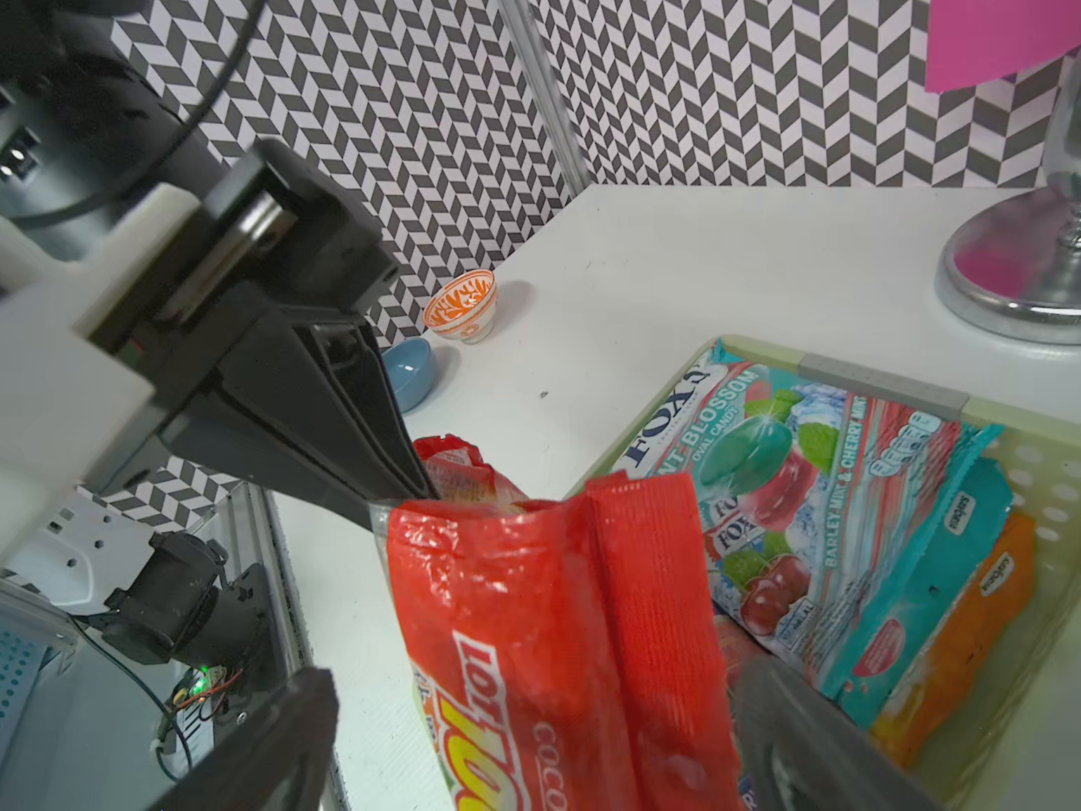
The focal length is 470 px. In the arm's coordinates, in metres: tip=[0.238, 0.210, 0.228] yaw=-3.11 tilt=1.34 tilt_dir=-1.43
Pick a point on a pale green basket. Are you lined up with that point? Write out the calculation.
Pale green basket: pixel (1055, 446)
Going straight down, the gripper lands at: (565, 719)
Gap right in the image ≈ 0.188 m
Gap up in the image ≈ 0.101 m
Image right, in the arm's axes = (cos(yaw), sin(yaw)) = (cos(-3.11), sin(-3.11)) = (-1.000, -0.032)
Image up, in the arm's axes = (-sin(yaw), cos(yaw)) = (0.032, -1.000)
Move = gap right × image right + gap up × image up = 0.188 × (-1.000, -0.032) + 0.101 × (0.032, -1.000) = (-0.185, -0.107) m
Goal = tip + move = (0.238, 0.210) + (-0.185, -0.107) = (0.053, 0.103) m
Distance to move = √((-0.185)² + (-0.107)²) = 0.214 m
Lined up (within 0.02 m)? 0.214 ≥ 0.02, so no
